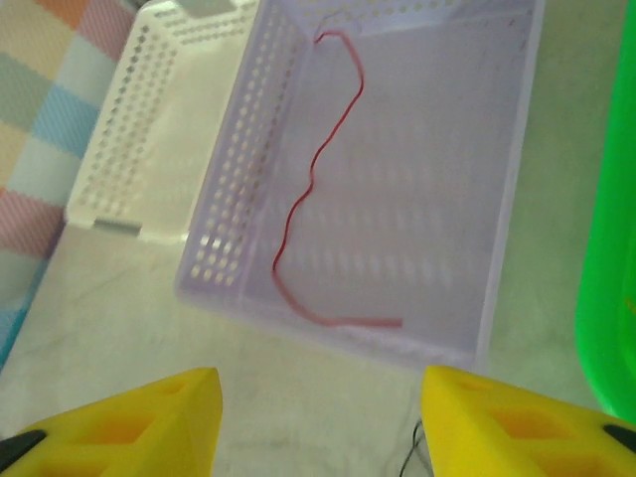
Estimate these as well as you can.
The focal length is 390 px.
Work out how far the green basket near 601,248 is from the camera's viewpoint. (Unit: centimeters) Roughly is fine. 19 centimeters
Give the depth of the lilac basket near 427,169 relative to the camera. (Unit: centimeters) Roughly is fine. 35 centimeters
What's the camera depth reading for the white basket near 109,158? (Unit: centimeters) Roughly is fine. 49 centimeters
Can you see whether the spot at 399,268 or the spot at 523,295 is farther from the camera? the spot at 399,268
